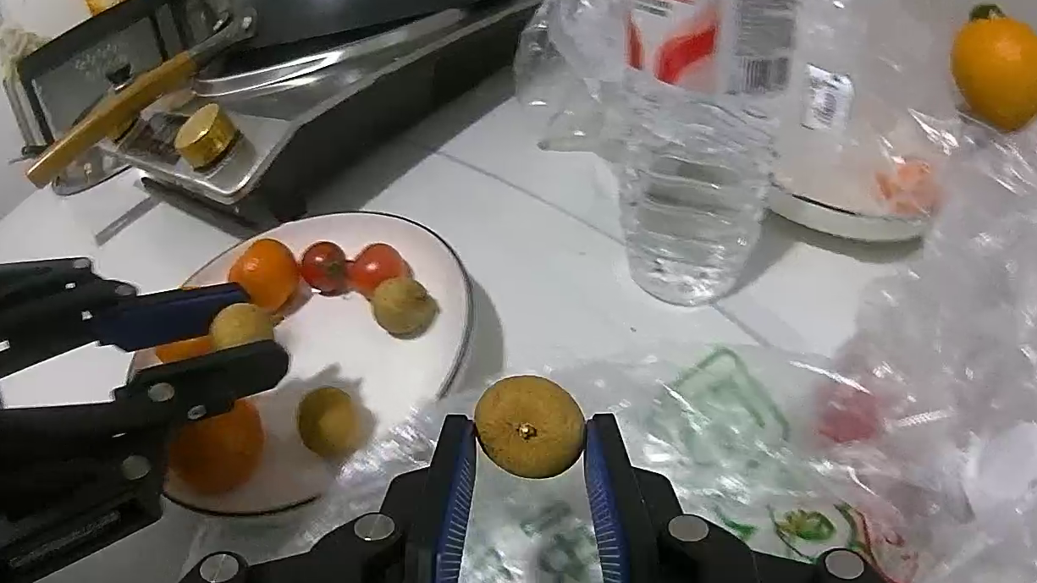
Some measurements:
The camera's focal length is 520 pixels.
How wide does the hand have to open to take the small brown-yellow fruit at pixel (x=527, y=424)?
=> About 0.024 m
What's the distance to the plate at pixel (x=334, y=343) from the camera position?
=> About 0.237 m
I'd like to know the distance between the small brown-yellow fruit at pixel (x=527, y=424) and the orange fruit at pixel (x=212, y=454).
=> About 0.131 m
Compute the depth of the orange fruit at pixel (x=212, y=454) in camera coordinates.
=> About 0.162 m
